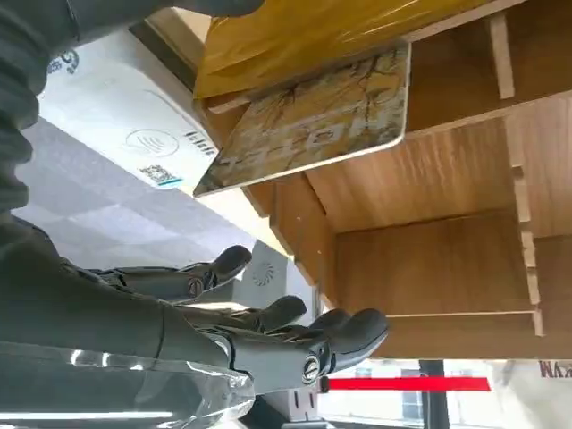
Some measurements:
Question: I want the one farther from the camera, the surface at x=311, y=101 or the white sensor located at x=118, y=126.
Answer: the white sensor located at x=118, y=126

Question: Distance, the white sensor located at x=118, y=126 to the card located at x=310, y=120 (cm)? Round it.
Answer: roughly 16 cm

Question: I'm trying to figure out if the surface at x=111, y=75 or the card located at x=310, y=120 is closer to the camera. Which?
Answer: the card located at x=310, y=120

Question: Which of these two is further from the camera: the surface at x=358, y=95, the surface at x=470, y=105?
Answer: the surface at x=470, y=105

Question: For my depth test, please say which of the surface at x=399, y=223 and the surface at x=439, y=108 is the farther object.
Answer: the surface at x=399, y=223

